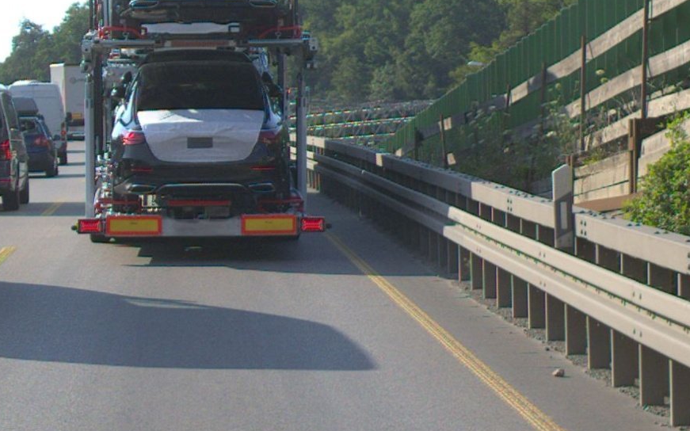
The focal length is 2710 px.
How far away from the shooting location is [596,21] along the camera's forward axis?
2774cm

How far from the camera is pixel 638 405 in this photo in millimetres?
15019

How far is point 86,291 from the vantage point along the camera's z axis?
23.5 metres

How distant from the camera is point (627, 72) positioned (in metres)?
23.7

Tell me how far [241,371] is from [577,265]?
2.48 m

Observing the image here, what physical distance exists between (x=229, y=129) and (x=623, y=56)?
4063 millimetres

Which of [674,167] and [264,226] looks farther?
[264,226]

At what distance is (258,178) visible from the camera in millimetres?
27059

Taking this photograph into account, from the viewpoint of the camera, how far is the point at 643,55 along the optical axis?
2429 cm

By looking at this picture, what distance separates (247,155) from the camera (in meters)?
27.0

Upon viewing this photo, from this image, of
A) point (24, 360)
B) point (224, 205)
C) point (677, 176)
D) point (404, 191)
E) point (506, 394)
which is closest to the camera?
point (506, 394)

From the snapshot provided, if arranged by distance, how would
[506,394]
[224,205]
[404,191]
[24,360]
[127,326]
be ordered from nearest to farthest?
[506,394] < [24,360] < [127,326] < [224,205] < [404,191]

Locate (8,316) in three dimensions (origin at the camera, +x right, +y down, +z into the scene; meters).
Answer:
(-2.57, 0.77, 20.70)

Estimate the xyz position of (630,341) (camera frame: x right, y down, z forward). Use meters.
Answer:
(1.77, 0.77, 16.93)

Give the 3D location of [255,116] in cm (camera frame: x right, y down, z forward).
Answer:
(-90, -98, 2715)

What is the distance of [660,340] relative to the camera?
1435 centimetres

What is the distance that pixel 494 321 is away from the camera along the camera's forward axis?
67.7 ft

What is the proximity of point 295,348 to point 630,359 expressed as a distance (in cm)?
250

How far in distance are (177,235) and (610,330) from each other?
1071cm

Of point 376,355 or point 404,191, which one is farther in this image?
point 404,191

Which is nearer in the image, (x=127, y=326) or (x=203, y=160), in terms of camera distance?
(x=127, y=326)

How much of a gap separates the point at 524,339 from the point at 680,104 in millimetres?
2805

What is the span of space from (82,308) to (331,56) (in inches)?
320
